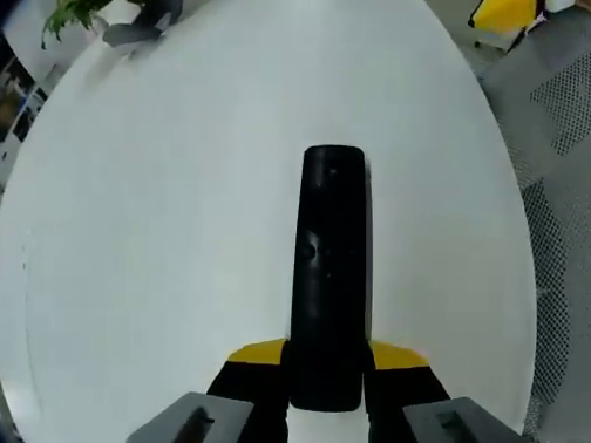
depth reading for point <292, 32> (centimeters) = 23
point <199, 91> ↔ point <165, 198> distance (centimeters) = 12
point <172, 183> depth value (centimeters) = 18
